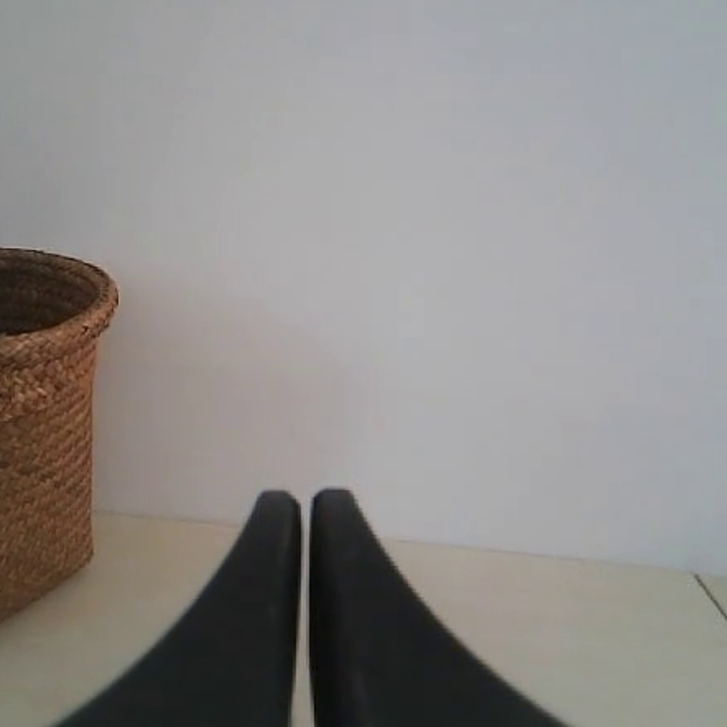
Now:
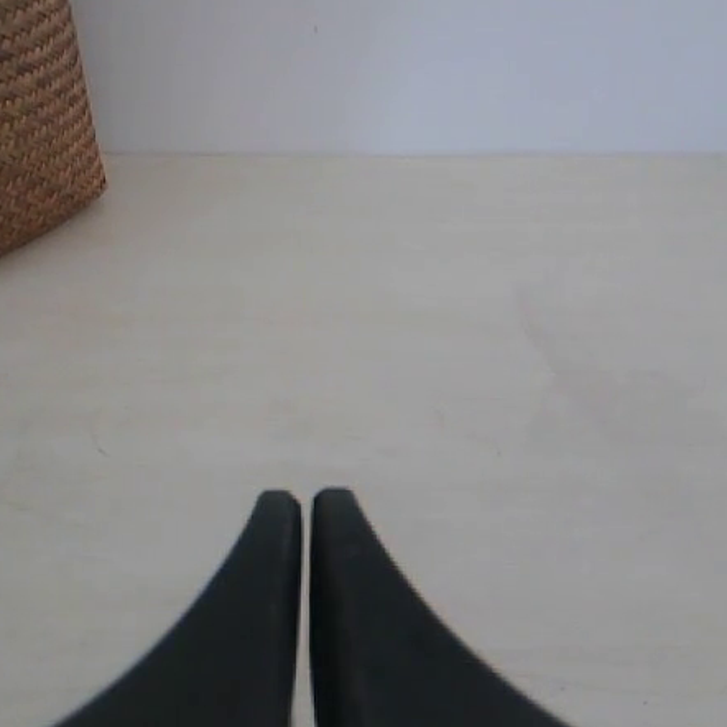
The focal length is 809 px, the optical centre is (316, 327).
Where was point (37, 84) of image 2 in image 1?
[53, 486]
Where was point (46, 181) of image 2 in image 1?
[43, 564]
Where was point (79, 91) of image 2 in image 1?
[86, 482]
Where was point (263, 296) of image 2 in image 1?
hidden
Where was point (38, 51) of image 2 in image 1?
[60, 460]
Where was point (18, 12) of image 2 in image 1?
[52, 434]
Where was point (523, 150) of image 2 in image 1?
[464, 544]
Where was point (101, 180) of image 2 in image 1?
[89, 552]
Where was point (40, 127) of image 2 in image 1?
[48, 520]
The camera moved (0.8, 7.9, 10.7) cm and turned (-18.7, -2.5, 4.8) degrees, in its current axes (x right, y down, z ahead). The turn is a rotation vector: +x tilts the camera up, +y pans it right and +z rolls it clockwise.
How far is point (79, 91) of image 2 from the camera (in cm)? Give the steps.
In image 1: (86, 482)
Lens distortion: small
With the camera's turn undone = (86, 482) rotated by (18.7, 2.5, -4.8) degrees = (129, 232)
Parallax in y = 232 - 91 = 141 px
Pixels from centre = 232 - 327 = -95 px
Depth = (focal length * move down - pixels from centre * move ahead) / parallax = (809 * 7.9 - (-95) * 10.7) / 141 = (6391.1 - (-1016.5)) / 141 = 7407.6 / 141 = 52.5 cm
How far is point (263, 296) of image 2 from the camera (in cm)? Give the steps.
In image 1: hidden, so can't triangulate
Depth by eye: about 49.5 cm
